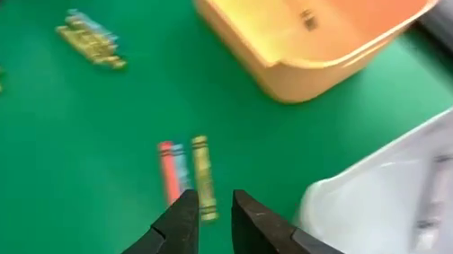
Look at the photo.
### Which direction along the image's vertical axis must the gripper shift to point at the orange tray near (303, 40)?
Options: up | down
up

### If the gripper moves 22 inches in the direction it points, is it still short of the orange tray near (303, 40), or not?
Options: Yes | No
No

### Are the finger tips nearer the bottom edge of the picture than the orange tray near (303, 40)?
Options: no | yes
yes

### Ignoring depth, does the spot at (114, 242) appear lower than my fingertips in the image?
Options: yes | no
yes

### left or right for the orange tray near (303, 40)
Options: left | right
right

